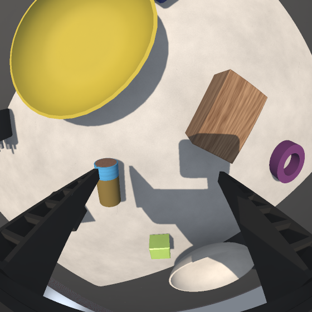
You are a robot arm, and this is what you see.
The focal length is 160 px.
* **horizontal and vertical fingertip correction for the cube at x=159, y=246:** 2 mm to the right, 131 mm down.
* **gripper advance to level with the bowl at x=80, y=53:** 53 mm.
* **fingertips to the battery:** 52 mm to the left, 27 mm down, 35 mm forward.
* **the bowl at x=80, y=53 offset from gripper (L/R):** 82 mm to the left.
